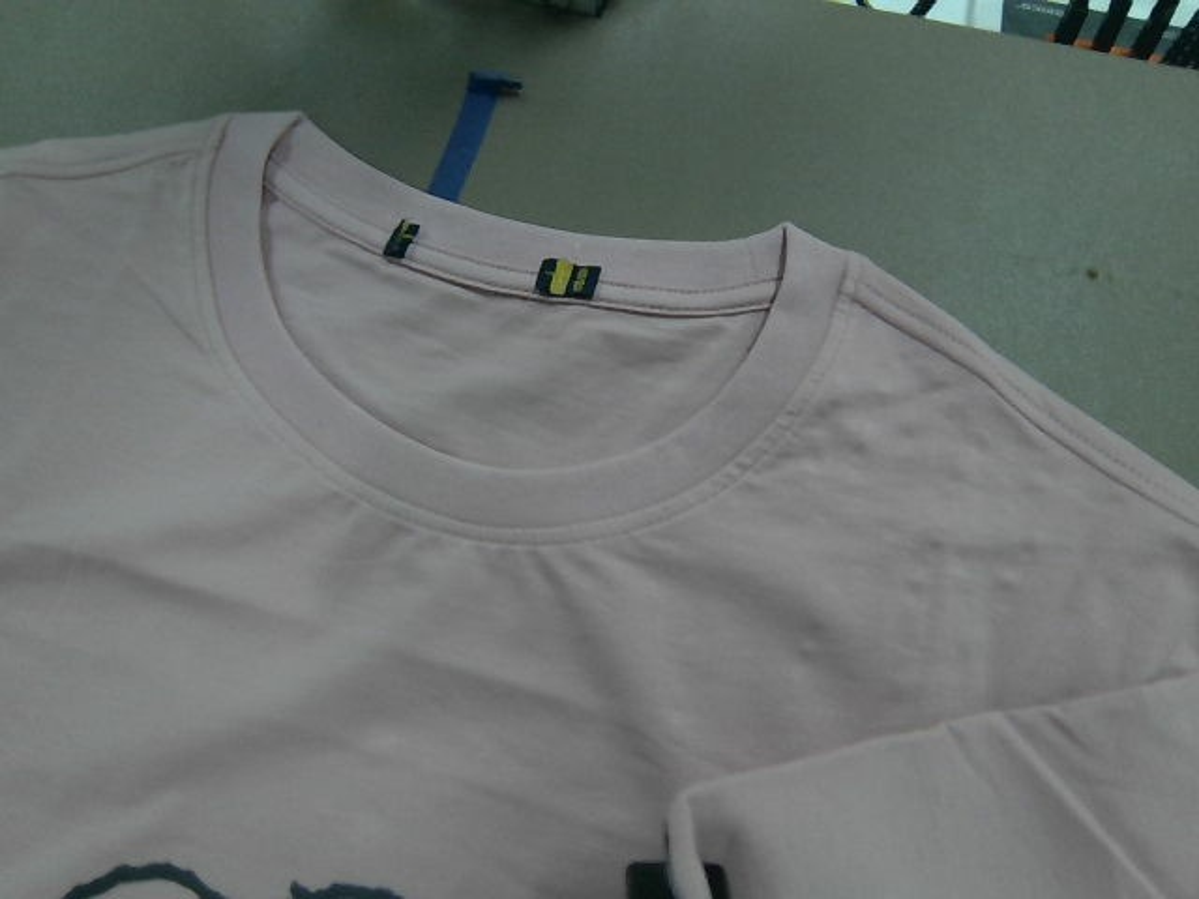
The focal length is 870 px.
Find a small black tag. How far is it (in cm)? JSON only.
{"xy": [559, 280], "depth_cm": 25.0}
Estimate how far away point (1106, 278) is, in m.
0.24
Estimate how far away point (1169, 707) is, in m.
0.21
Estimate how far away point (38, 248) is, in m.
0.26
